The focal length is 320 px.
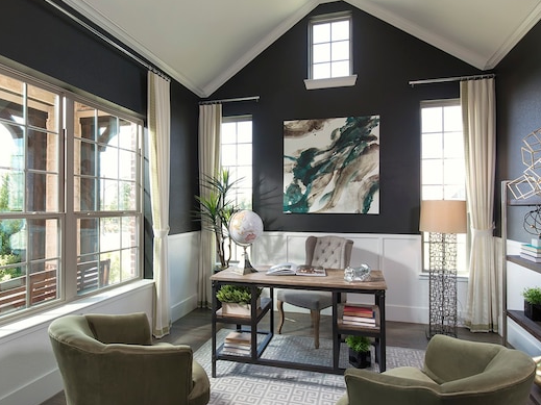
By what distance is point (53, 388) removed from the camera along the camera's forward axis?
247 cm

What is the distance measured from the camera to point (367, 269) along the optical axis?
2591 millimetres

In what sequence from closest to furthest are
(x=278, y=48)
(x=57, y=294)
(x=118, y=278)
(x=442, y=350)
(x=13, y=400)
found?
(x=442, y=350) → (x=13, y=400) → (x=57, y=294) → (x=118, y=278) → (x=278, y=48)

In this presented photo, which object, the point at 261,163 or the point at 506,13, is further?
the point at 261,163

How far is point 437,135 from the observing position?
13.1ft

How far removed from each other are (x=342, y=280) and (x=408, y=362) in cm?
115

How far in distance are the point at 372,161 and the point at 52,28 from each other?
351cm

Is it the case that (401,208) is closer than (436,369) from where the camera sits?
No

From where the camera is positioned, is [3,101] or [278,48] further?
[278,48]

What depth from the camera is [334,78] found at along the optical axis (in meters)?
4.18

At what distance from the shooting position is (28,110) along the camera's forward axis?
8.34ft

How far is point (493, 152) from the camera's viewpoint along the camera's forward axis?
11.8ft

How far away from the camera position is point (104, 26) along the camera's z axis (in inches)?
116

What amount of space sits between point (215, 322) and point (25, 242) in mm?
1606

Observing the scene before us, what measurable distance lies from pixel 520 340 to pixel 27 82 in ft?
15.8

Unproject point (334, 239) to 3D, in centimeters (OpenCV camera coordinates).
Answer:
(78, 46, 389)

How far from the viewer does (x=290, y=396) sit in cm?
242

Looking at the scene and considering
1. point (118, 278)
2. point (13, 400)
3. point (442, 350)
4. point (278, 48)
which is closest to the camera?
point (442, 350)

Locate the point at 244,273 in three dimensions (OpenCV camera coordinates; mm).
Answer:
(-227, 627, 2816)

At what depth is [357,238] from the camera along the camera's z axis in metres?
4.13

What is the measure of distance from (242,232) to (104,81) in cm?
198

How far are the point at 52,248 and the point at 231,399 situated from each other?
1.93 meters

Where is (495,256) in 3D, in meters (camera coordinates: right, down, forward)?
(2.58, 0.62, 3.59)
